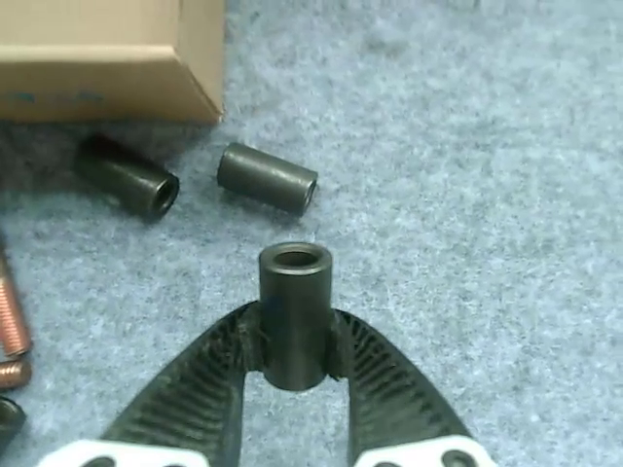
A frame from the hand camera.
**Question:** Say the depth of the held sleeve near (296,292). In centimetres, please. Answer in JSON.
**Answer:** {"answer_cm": 10.4}

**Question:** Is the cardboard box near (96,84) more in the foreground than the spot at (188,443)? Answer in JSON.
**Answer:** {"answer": false}

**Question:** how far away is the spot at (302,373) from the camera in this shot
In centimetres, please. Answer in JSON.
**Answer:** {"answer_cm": 11.2}

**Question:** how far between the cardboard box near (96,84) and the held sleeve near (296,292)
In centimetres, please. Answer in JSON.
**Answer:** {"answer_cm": 9.2}

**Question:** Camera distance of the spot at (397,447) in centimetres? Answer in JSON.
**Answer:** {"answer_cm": 7.7}

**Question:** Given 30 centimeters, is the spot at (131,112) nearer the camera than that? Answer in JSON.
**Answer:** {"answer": true}

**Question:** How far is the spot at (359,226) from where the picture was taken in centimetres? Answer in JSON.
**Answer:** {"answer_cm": 17.3}

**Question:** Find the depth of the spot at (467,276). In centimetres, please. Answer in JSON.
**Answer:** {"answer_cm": 17.2}

